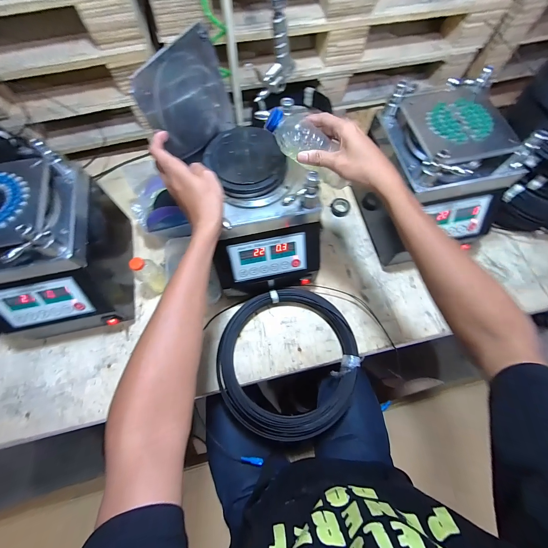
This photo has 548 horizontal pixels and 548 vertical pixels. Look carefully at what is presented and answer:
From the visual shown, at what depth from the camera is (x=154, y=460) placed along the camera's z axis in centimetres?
22.5

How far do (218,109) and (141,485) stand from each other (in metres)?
0.559

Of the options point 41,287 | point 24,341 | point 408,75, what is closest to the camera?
point 41,287

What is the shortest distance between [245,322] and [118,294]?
32.5 centimetres

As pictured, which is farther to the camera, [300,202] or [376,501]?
[300,202]

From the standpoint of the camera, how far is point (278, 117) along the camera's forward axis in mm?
374

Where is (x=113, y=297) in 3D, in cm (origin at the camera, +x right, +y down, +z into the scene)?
(-39.0, 5.7, 63.0)

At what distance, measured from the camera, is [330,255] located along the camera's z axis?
684 mm

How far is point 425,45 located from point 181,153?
37.65 inches

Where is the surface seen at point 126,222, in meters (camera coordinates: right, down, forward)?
(-0.402, -0.139, 0.706)

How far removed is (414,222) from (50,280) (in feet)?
2.031

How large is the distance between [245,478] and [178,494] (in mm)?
394

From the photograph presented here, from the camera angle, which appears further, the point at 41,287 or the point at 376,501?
the point at 41,287

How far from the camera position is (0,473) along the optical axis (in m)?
1.223

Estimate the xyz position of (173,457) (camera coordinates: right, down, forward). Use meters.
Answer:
(-0.092, 0.168, 0.237)

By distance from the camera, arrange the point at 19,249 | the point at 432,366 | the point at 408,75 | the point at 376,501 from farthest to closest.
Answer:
1. the point at 432,366
2. the point at 408,75
3. the point at 19,249
4. the point at 376,501

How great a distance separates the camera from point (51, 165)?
47.0 centimetres

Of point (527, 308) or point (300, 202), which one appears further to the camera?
point (527, 308)

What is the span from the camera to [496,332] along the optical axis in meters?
0.297

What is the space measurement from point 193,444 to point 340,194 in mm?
758

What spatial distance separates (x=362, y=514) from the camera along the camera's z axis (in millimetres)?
253

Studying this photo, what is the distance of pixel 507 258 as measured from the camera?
2.204ft

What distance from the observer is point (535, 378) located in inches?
10.12
